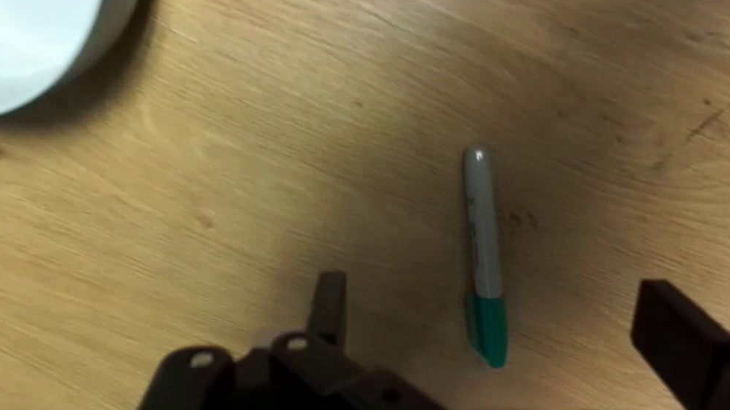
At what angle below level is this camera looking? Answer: 70°
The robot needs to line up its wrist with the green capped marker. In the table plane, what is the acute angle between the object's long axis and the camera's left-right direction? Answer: 84°
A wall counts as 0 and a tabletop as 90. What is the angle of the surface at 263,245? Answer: 90°
